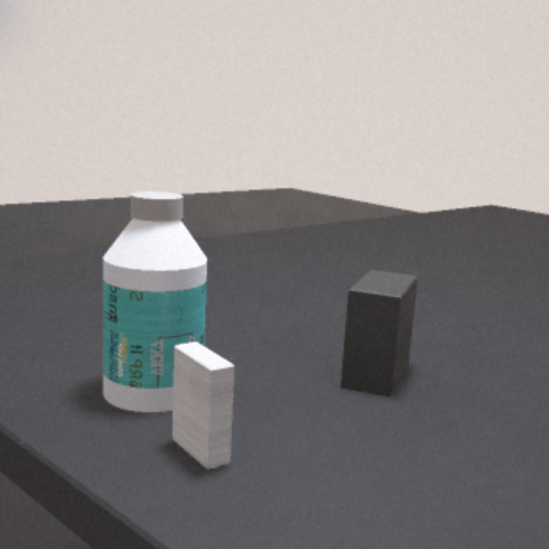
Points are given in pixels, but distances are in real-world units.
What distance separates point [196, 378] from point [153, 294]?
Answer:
about 3 inches
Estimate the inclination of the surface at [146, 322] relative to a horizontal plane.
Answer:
about 90°
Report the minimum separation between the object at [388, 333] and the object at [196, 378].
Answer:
about 5 inches
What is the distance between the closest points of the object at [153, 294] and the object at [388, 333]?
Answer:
about 4 inches
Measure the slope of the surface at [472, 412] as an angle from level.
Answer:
about 0°
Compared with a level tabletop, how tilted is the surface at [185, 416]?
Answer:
about 90°
